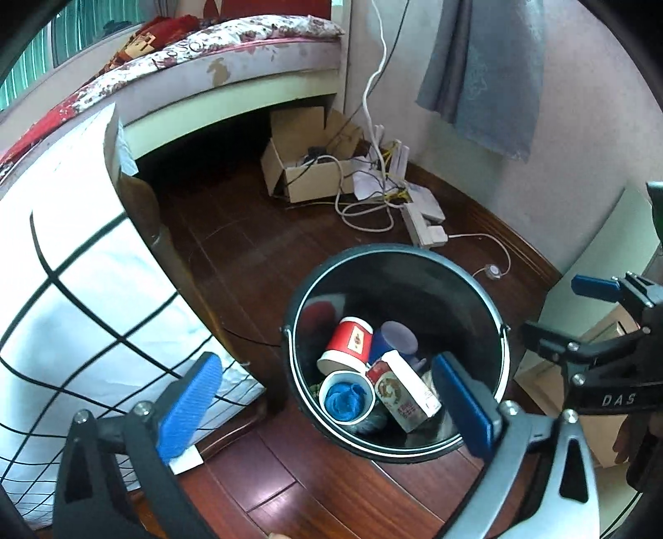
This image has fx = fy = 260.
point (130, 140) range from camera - 397 mm
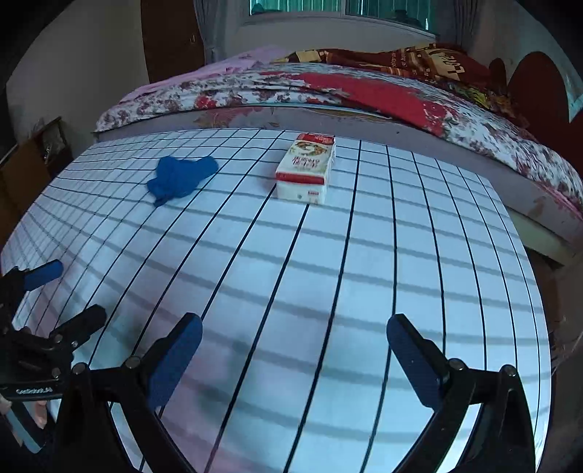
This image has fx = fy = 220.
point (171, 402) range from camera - 109 mm
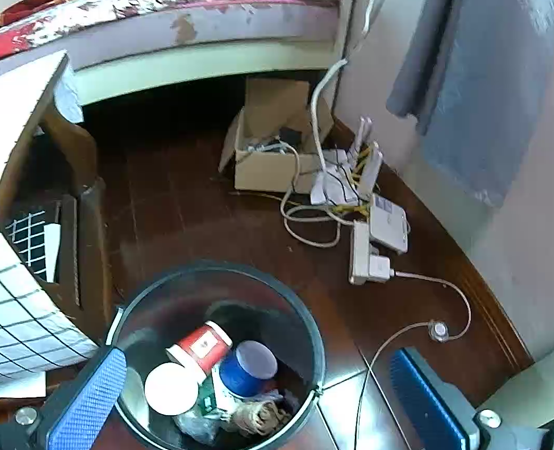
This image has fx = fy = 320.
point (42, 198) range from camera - 650 mm
